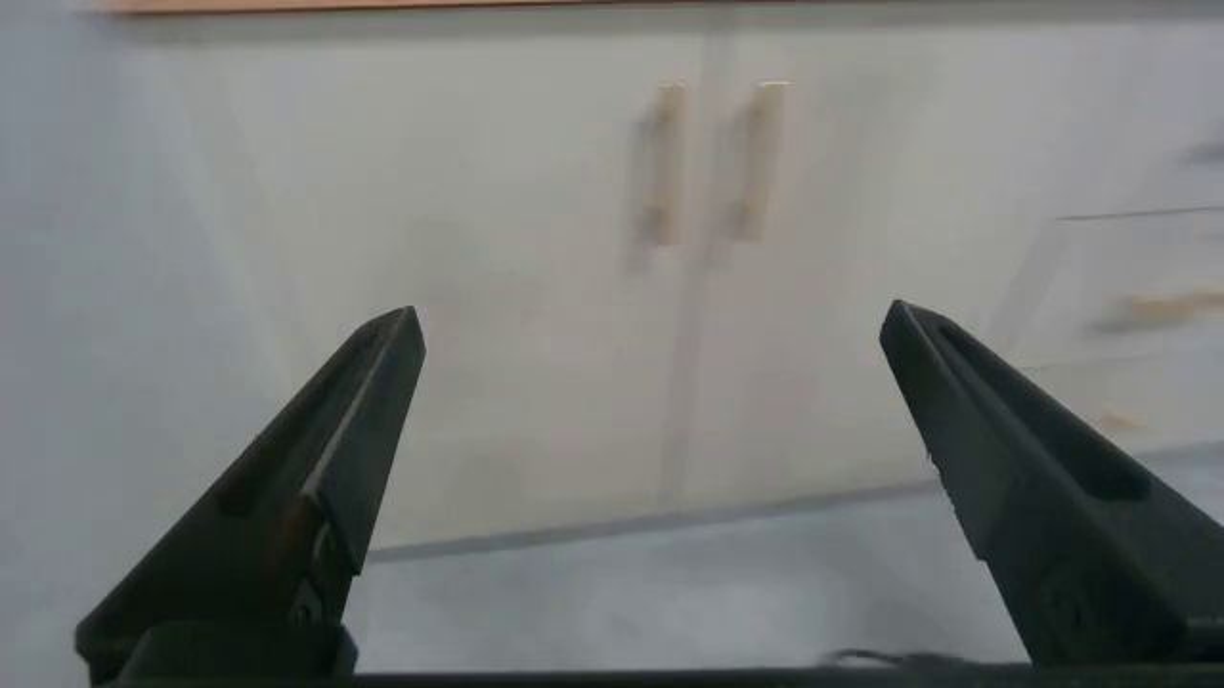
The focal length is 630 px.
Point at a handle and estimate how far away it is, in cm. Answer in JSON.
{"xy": [767, 96], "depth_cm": 52.6}
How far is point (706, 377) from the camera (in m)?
0.728
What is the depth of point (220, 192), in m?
0.503
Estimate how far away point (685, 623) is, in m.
0.873
